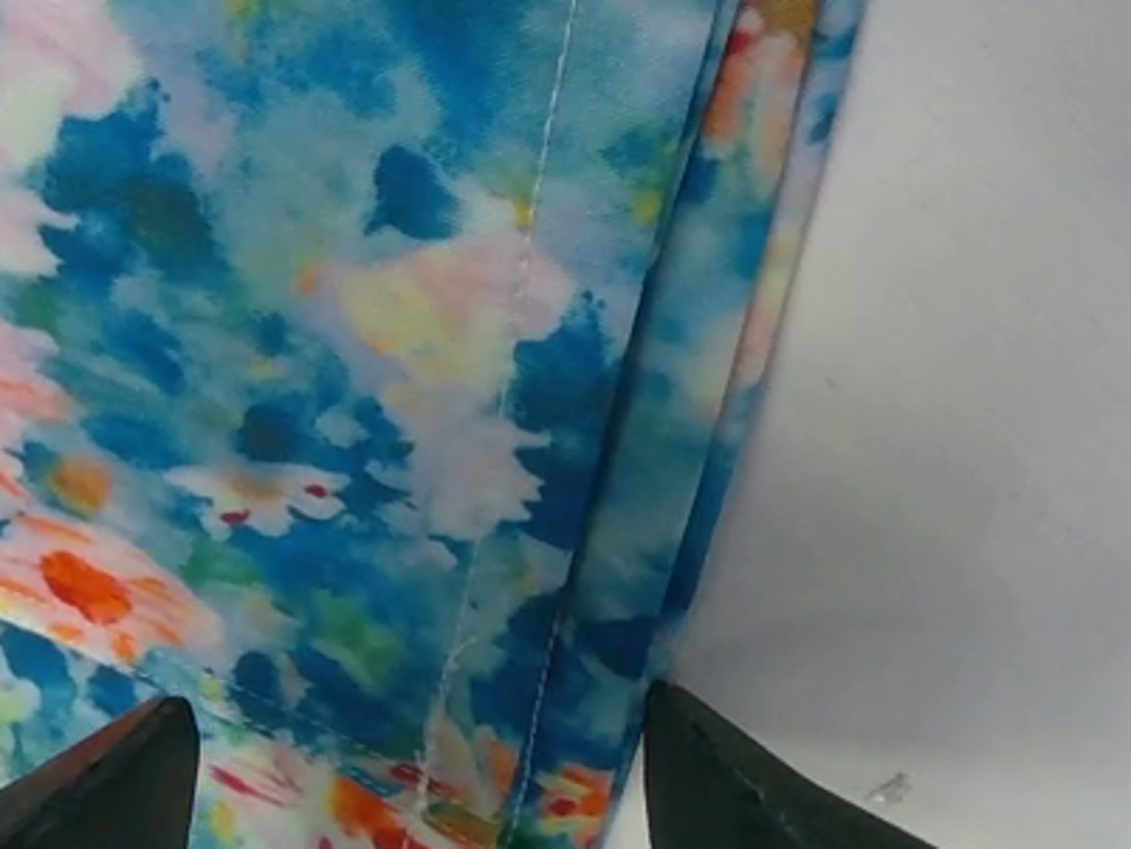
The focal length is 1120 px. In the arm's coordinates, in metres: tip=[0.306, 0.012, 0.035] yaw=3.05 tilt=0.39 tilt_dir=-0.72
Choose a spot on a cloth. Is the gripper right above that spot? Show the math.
Cloth: pixel (235, 297)
Going straight down, the gripper lands at: (419, 712)
Gap right in the image ~ -0.020 m
Gap up in the image ~ 0.056 m
Image right, in the arm's axes = (cos(yaw), sin(yaw)) = (cos(3.05), sin(3.05)) = (-0.996, 0.091)
Image up, in the arm's axes = (-sin(yaw), cos(yaw)) = (-0.091, -0.996)
Move = gap right * image right + gap up * image up = -0.020 * (-0.996, 0.091) + 0.056 * (-0.091, -0.996) = (0.015, -0.058) m
New position = tip + move = (0.306, 0.012) + (0.015, -0.058) = (0.321, -0.046) m
Length of the move = sqrt(0.015**2 + (-0.058)**2) = 0.060 m
Lined up (within 0.02 m)? 0.060 >= 0.02, so no
